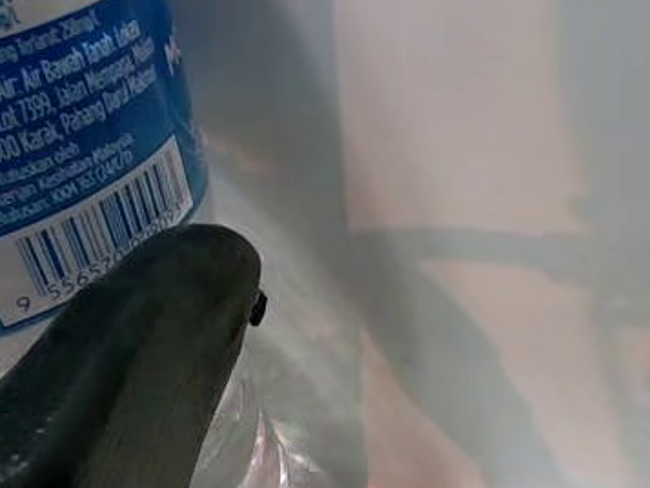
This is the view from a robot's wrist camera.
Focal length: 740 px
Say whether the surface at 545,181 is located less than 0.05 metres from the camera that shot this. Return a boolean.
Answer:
False
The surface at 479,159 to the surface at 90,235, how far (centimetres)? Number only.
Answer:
6.2
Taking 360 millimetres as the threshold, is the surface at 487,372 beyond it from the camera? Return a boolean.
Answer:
False
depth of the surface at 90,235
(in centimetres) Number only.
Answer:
9.5
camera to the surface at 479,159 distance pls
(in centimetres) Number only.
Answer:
12.0
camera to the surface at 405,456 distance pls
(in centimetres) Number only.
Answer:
17.0
